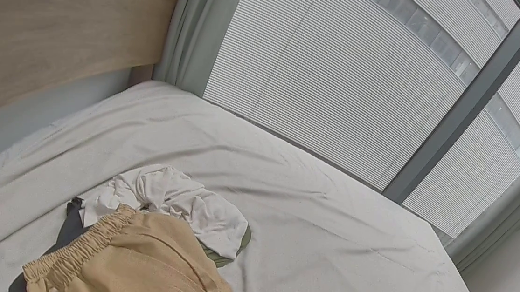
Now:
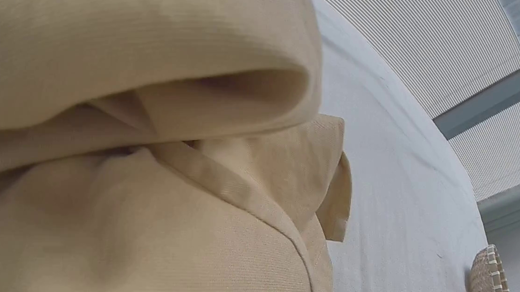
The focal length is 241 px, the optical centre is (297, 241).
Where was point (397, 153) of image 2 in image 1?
[331, 260]
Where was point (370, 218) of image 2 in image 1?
out of view
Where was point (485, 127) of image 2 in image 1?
[428, 181]
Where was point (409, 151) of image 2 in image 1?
[344, 250]
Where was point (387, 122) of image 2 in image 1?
[322, 236]
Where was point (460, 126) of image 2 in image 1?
[405, 189]
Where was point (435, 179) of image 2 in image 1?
[376, 259]
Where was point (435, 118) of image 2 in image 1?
[384, 189]
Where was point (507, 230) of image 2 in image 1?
[485, 256]
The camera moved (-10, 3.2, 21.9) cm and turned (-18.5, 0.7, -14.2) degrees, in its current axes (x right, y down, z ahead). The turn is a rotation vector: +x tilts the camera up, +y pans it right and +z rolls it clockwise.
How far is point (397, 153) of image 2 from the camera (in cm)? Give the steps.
In image 1: (331, 260)
Lens distortion: too large to triangulate
Depth: about 44.2 cm
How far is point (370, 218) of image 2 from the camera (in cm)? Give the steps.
In image 1: out of view, so can't triangulate
Depth: about 29.6 cm
